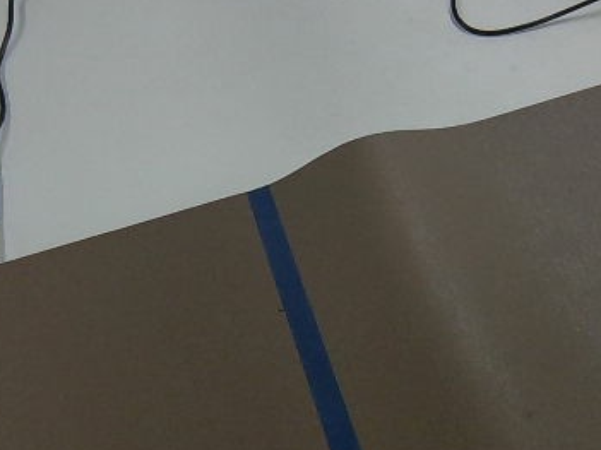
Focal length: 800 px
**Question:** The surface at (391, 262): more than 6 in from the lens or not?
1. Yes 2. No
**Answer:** 1.

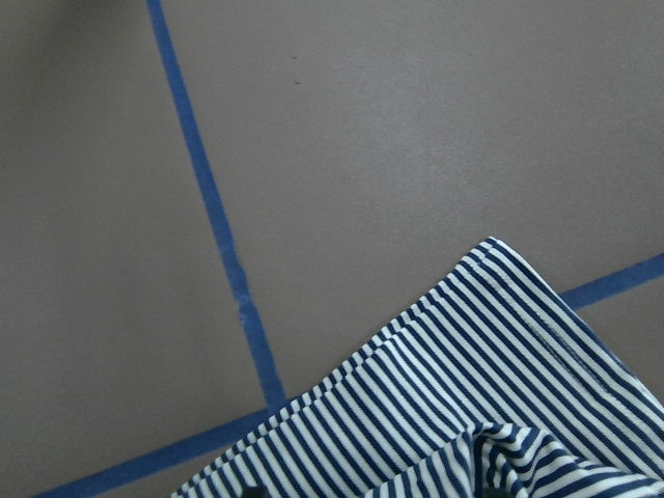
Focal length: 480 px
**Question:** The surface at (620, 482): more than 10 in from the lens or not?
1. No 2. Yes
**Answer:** 1.

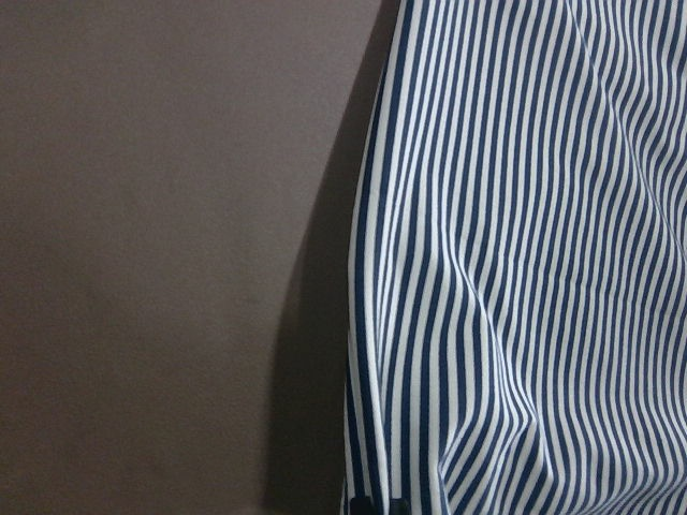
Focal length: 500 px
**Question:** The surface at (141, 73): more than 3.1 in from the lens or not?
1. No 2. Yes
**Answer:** 2.

